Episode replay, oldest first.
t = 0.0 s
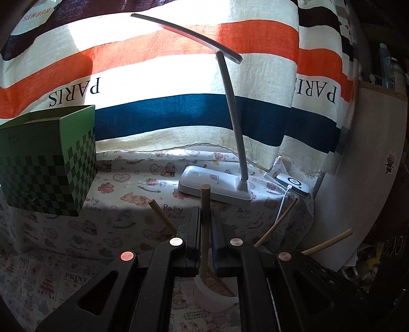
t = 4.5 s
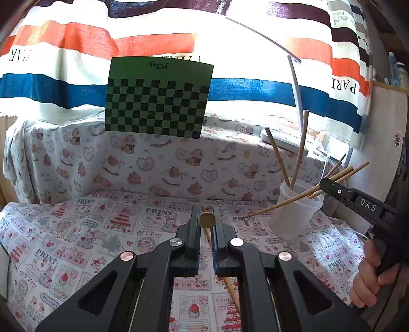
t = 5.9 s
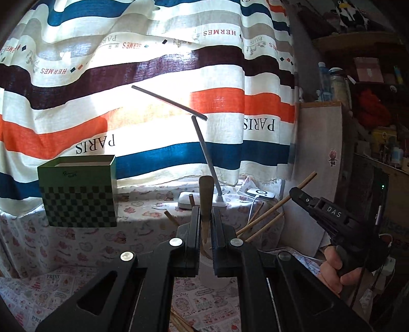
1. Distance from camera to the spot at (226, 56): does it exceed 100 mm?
Yes.
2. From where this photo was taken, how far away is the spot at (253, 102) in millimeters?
435 mm.
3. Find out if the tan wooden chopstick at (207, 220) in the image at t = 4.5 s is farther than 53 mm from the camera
Yes.
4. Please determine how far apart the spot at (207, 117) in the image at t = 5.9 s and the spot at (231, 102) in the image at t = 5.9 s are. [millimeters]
73 mm.
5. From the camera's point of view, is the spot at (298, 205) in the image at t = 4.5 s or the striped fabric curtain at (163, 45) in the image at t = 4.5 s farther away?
The striped fabric curtain at (163, 45) in the image at t = 4.5 s.
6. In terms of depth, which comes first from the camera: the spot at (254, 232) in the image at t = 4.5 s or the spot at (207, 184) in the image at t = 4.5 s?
The spot at (254, 232) in the image at t = 4.5 s.
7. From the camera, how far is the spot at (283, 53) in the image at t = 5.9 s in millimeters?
416 mm.
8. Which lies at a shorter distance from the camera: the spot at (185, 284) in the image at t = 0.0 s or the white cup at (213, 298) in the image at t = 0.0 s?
The white cup at (213, 298) in the image at t = 0.0 s.
